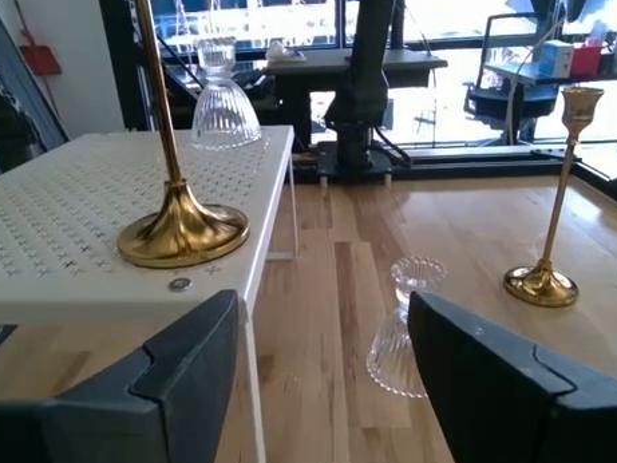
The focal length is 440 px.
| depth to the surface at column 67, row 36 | 125.4 inches |
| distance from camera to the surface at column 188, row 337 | 3.0 inches |
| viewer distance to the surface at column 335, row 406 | 12.6 inches |
